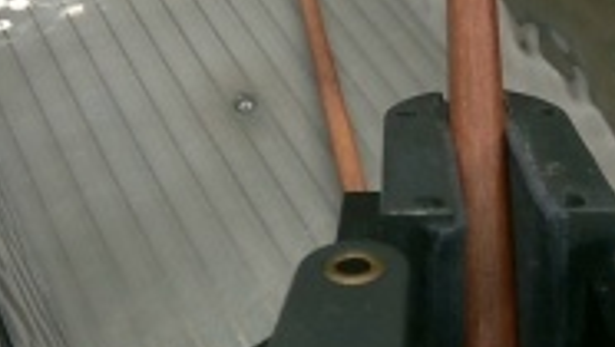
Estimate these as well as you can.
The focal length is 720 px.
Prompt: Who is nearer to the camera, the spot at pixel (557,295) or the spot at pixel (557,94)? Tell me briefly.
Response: The spot at pixel (557,295) is closer.

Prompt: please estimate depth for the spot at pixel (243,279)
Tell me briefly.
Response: Somewhere near 20.9 centimetres.

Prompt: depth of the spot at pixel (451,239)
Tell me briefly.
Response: The spot at pixel (451,239) sits about 7.8 centimetres away.

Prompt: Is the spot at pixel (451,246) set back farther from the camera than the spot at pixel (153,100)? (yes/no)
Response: No

